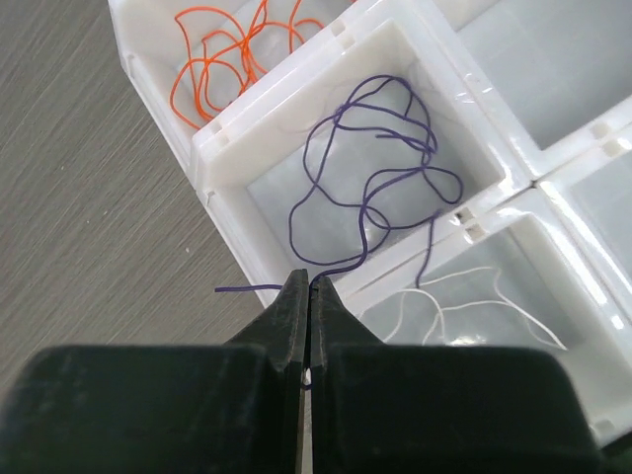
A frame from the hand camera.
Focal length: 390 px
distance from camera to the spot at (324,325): 9 centimeters
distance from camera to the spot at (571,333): 25 centimeters
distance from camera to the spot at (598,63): 24 centimeters
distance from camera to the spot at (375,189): 28 centimeters
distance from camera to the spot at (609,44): 24 centimeters
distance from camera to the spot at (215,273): 32 centimeters
